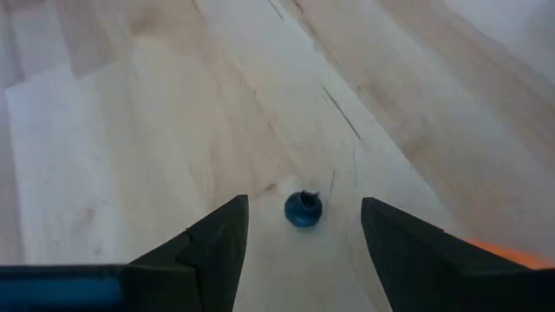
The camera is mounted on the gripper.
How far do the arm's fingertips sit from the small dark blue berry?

0.5 cm

